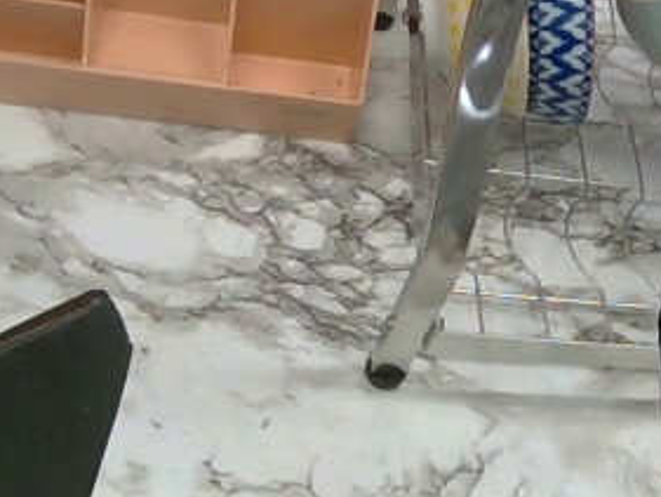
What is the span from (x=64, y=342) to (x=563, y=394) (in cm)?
44.4

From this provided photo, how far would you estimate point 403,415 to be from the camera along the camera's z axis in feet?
1.69

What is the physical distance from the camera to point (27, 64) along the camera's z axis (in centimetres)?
53.7

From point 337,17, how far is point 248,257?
0.16m

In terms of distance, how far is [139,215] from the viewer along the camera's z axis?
1.803ft

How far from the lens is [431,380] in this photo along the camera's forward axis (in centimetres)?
52.8

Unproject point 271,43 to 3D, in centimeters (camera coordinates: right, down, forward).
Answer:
(-3.7, -13.2, 59.4)

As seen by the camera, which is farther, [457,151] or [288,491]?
[288,491]

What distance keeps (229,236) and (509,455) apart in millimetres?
204

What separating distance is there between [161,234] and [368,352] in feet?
0.45

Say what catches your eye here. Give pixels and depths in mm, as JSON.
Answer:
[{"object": "worktop", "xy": [147, 229], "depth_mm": 545}]

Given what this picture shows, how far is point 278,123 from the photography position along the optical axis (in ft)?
1.90

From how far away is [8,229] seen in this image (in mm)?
533

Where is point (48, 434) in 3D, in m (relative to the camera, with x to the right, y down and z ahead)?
(-0.037, 0.024, 0.127)

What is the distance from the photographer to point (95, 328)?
0.14 meters

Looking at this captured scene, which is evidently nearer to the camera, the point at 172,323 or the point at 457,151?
the point at 457,151

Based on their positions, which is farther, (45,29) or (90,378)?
(45,29)

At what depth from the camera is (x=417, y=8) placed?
627mm
